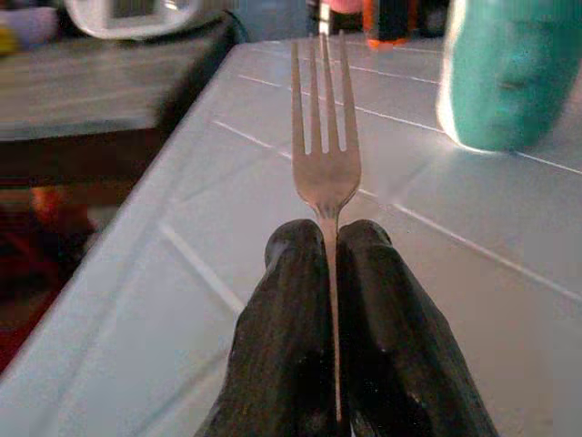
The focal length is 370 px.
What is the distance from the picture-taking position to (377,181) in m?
0.24

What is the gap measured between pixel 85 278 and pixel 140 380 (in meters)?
0.08

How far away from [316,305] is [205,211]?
17.2 centimetres

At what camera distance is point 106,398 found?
13.3 centimetres

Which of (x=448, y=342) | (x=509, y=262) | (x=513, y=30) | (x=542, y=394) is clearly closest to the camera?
(x=448, y=342)

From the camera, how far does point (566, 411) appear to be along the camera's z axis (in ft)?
0.38

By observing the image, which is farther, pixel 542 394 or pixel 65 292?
pixel 65 292

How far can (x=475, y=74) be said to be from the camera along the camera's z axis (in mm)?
225

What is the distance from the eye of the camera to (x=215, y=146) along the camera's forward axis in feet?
1.01

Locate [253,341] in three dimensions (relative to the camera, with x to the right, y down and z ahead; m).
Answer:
(-0.006, 0.021, 0.060)

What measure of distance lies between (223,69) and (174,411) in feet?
1.58

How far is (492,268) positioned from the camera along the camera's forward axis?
0.17 metres

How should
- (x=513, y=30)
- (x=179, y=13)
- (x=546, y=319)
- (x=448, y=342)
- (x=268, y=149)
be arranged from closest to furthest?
(x=448, y=342)
(x=546, y=319)
(x=513, y=30)
(x=268, y=149)
(x=179, y=13)

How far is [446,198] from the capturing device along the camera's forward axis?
214 mm

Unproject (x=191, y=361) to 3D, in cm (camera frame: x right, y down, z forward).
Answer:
(-3.9, 5.7, 14.2)

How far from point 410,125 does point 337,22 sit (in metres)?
0.43

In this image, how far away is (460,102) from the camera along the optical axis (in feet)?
0.81

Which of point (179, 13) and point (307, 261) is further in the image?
point (179, 13)

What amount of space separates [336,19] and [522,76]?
0.50 m

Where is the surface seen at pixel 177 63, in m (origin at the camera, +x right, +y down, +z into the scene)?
(-0.169, -0.226, 0.548)

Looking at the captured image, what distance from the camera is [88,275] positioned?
0.19m

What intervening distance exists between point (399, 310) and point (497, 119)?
0.22 meters

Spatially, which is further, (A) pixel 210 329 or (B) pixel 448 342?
(A) pixel 210 329
